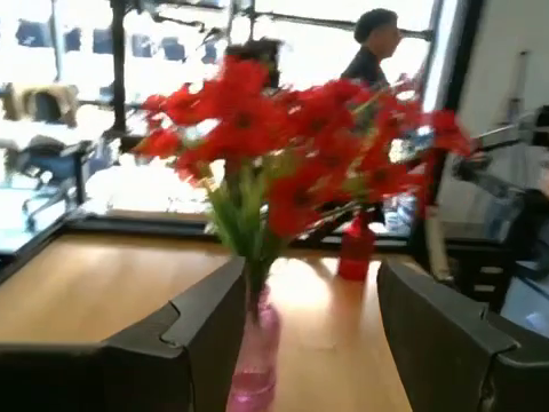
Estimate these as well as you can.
point [408, 367] camera depth: 3.2 inches
point [442, 263] observed depth: 28.4 inches
camera-to-point [63, 219] distance: 29.7 inches
proximity winner point [28, 23] vs point [273, 375]: Point [273, 375]
farther from viewpoint point [508, 262] vs point [25, 145]: Point [25, 145]
